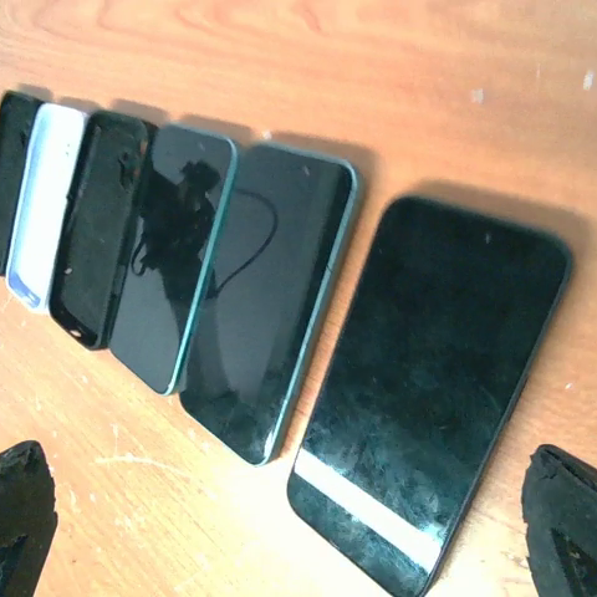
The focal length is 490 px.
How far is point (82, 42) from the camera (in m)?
0.359
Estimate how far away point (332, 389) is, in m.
0.206
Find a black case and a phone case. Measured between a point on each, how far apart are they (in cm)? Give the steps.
Black case: pixel (19, 108), depth ≈ 41.0 cm
Phone case: pixel (57, 133), depth ≈ 36.5 cm
Offset across the image ≈ 6.5 cm
Depth offset = 41.0 - 36.5 = 4.5 cm
Distance = √(offset across the image² + depth offset²) = √(6.5² + 4.5²) = 7.9 cm
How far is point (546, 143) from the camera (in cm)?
16.5
